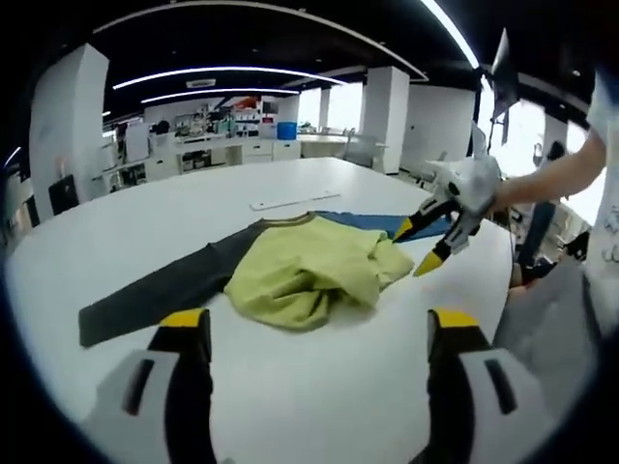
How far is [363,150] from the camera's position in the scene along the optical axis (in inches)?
110.19

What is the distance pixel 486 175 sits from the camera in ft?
0.611

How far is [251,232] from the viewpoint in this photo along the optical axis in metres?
0.415

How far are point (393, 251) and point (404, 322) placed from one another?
0.499ft

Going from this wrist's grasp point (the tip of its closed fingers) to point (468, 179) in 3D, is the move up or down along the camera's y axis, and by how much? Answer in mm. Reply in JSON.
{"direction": "up", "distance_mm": 113}

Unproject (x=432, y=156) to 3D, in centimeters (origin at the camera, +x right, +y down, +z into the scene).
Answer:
(282.7, -179.9, 424.4)

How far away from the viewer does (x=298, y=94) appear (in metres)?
6.010

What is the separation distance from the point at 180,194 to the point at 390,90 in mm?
4479

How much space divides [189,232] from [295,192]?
0.355 metres

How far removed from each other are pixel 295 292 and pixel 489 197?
0.299 m

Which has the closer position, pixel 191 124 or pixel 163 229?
pixel 163 229

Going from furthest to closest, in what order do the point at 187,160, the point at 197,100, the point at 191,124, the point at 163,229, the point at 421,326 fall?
the point at 197,100 → the point at 191,124 → the point at 187,160 → the point at 163,229 → the point at 421,326

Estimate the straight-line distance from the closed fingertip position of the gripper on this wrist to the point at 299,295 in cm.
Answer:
14.8

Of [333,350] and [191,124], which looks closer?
[333,350]

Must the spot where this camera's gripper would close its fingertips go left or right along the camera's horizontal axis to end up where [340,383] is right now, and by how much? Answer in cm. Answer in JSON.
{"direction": "right", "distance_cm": 2.8}

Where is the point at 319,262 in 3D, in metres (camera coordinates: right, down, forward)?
(0.003, 0.043, 0.271)

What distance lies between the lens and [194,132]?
413.2 cm

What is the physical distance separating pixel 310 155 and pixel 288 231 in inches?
109.22

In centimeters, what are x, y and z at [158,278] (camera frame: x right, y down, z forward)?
(-27.1, 8.4, 26.6)

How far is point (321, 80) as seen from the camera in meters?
5.342

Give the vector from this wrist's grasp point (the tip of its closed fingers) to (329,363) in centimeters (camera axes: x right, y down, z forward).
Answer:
(1.6, 10.0, 7.1)

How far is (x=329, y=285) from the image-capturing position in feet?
0.852

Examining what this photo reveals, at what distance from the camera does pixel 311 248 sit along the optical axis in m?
0.379

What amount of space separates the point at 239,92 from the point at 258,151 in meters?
4.912

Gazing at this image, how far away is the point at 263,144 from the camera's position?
2.236m

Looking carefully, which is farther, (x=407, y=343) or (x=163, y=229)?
(x=163, y=229)

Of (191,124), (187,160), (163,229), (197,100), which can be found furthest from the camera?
(197,100)
